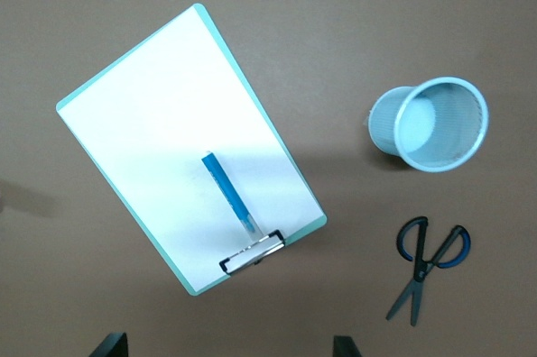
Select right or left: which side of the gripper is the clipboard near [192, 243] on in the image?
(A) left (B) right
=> A
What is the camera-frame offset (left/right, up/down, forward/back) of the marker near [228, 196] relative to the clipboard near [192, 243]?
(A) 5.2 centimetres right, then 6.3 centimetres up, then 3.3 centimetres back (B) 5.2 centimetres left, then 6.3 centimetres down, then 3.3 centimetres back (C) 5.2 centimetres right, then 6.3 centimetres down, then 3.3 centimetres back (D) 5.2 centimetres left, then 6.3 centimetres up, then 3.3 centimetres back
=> A
